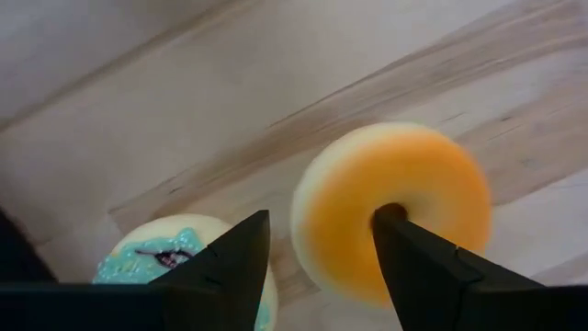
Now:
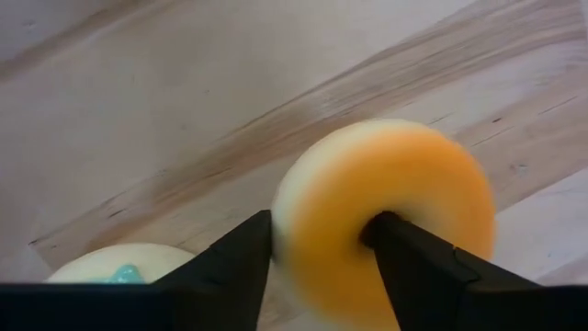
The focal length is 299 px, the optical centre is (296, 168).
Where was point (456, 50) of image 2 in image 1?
[468, 56]
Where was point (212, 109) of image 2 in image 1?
[257, 105]
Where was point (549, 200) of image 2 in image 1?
[559, 194]
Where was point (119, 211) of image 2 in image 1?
[177, 189]
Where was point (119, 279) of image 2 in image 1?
[181, 240]
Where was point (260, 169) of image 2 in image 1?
[295, 157]
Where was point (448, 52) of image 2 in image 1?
[461, 59]
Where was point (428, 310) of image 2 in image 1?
on the gripper
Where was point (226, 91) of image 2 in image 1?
[269, 90]
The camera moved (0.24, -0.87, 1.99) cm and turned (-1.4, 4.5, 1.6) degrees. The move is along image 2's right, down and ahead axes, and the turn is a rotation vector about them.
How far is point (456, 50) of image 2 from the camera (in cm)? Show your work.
Same point in image 1: (468, 56)
Lens distortion: small
With the camera's turn undone = (468, 56) rotated by (1.4, -4.5, -1.6) degrees = (436, 48)
Shift in x = 436 - 456 = -20 px
Pixels from centre = 436 - 296 = 140 px
Depth = (focal length * move right - pixels from centre * move ahead) / shift = (299 * 0.24 - 140 * 1.99) / (-20) = (71.76 - 278.6) / (-20) = -206.84 / (-20) = 10.3 cm
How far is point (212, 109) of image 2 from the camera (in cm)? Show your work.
Same point in image 1: (257, 105)
Lens distortion: small
With the camera's turn undone = (257, 105) rotated by (1.4, -4.5, -1.6) degrees = (231, 98)
Shift in x = 231 - 212 = 19 px
Pixels from centre = 231 - 296 = -65 px
Depth = (focal length * move right - pixels from centre * move ahead) / shift = (299 * 0.24 - (-65) * 1.99) / 19 = (71.76 - (-129.35)) / 19 = 201.11 / 19 = 10.6 cm
